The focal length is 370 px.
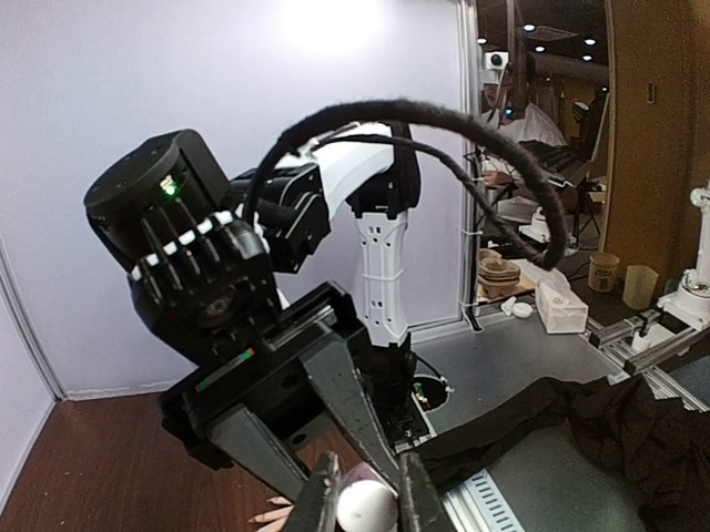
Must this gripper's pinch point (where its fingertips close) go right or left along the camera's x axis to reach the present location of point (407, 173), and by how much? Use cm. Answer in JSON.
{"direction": "right", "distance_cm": 5.1}

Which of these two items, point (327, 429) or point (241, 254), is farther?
point (327, 429)

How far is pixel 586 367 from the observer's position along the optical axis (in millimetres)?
644

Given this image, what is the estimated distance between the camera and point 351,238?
722mm

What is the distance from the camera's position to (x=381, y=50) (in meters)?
0.59

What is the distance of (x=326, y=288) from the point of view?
16.6 cm

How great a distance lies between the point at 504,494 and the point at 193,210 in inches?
19.75

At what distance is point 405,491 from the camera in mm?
73

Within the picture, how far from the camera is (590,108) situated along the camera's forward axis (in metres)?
2.73

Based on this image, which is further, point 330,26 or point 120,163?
point 330,26

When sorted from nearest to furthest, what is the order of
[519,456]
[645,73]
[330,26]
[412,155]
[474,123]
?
[474,123] < [412,155] < [519,456] < [330,26] < [645,73]

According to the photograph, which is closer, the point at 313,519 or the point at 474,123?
the point at 313,519

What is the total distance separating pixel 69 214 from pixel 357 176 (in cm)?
60.1

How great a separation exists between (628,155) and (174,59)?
2.89 meters

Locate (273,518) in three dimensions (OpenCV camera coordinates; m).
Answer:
(-0.123, 0.321, 0.418)

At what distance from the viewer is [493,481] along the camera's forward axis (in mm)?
453

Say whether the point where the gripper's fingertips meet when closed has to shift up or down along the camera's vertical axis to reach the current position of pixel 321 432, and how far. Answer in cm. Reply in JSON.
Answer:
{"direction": "down", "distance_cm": 2.7}

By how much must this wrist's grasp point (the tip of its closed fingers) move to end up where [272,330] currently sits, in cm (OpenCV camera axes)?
(-4.0, -3.1, 5.9)

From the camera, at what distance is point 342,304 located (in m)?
0.17

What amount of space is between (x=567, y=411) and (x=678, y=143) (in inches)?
95.14

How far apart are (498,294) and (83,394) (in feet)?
3.43

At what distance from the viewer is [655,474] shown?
34.8cm

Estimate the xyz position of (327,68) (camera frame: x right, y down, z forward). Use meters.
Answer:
(-0.066, -0.370, 0.589)

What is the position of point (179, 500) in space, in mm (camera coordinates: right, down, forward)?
(-280, 335, 445)

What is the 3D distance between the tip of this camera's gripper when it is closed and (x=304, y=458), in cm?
50.0

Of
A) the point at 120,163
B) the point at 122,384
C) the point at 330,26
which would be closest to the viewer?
the point at 120,163

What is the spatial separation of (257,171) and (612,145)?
3118 millimetres
